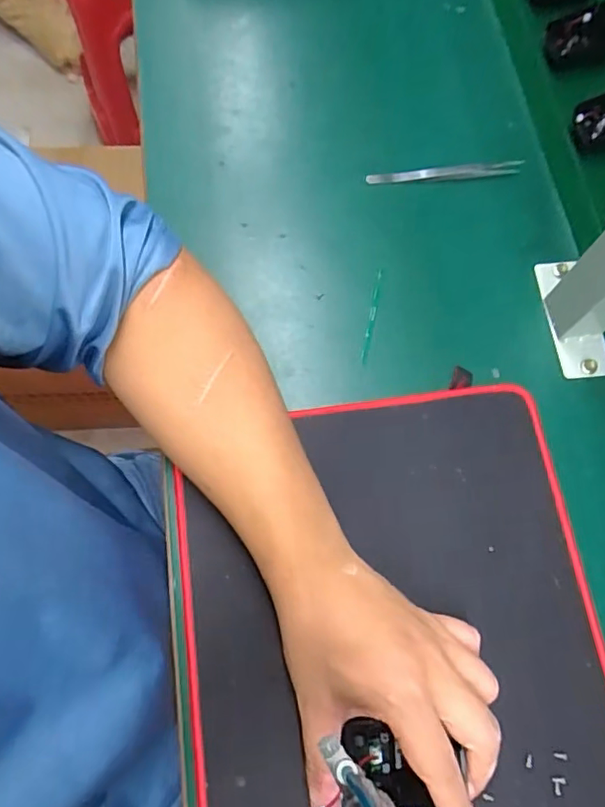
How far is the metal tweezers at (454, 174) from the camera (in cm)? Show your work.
Edges: (365, 181), (521, 167)
Real span across the view ≈ 13.5 cm
Span in the image = sqrt((521 - 365)^2 + (181 - 167)^2) = 157 px
Focal length ≈ 550 px
Depth = focal length * real span / span in the image = 550 * 13.5 / 157 = 47.3 cm
